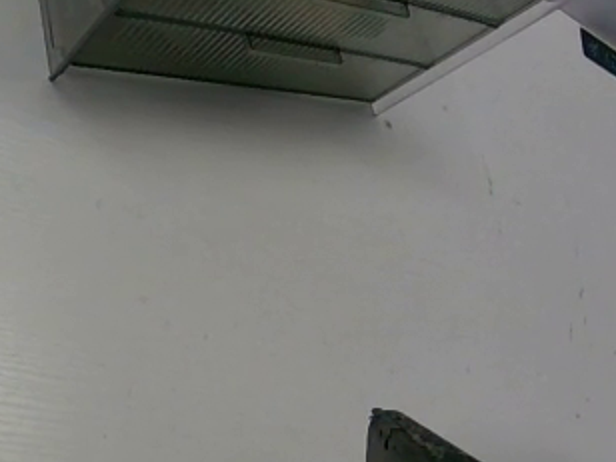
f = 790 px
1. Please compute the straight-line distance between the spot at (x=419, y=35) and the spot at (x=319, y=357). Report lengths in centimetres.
19.2 centimetres.
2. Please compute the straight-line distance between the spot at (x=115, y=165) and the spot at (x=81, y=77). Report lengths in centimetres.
5.1 centimetres.
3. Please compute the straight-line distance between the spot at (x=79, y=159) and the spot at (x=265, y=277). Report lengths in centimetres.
12.8 centimetres.
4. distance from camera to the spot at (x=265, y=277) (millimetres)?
460 millimetres.
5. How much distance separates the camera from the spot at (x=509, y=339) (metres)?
0.601 metres.
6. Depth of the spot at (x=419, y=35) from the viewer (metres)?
0.479 metres.
